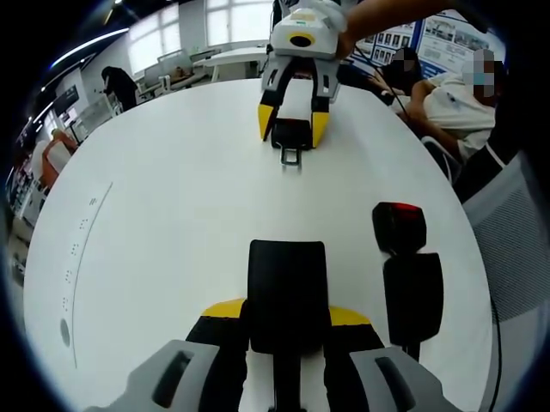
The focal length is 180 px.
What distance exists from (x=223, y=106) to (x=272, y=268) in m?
0.36

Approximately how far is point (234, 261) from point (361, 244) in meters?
0.11

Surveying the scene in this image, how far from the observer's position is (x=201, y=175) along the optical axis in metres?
0.20

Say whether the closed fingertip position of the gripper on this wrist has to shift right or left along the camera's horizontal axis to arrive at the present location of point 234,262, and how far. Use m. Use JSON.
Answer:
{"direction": "left", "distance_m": 0.044}

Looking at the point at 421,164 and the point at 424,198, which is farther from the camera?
the point at 421,164

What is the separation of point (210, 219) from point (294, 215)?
8.0cm

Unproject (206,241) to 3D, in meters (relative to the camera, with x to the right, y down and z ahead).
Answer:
(-0.068, 0.017, 0.154)

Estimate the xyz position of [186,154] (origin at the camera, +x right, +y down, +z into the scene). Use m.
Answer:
(-0.137, -0.096, 0.220)

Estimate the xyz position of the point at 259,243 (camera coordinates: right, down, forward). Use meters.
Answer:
(-0.016, 0.014, 0.119)

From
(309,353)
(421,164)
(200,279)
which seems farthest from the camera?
(421,164)

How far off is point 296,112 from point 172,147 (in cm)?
22.3

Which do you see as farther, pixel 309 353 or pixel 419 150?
pixel 419 150

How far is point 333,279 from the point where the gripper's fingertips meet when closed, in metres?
0.05

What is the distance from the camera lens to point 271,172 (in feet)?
0.66

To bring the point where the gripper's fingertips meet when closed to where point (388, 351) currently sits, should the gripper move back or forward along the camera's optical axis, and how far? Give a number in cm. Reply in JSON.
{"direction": "back", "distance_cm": 6.5}

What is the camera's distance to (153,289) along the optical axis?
0.411 ft

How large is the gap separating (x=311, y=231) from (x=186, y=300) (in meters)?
0.12

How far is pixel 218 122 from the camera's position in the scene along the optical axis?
270 millimetres

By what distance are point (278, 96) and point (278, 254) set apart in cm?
20.4

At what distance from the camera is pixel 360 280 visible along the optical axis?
13.9 centimetres

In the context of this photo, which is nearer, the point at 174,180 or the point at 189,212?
the point at 189,212

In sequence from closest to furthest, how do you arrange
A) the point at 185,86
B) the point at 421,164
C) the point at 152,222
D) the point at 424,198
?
the point at 152,222, the point at 424,198, the point at 421,164, the point at 185,86

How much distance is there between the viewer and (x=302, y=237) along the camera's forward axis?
0.522 feet

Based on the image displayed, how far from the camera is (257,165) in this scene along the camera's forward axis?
0.21 m

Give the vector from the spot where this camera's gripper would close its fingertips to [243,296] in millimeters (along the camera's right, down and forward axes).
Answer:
(-34, -1, 15)

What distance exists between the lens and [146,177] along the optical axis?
0.652 ft

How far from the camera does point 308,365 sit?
0.10 metres
